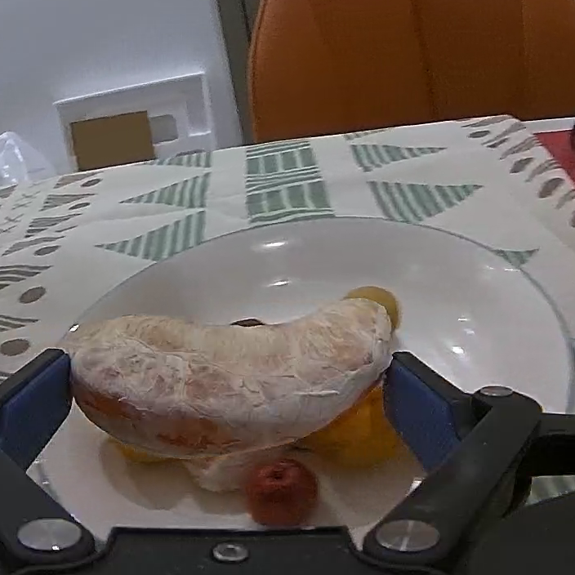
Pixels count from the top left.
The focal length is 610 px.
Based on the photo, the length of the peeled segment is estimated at seven centimetres.
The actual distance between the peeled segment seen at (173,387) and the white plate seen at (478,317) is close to seventeen centimetres.
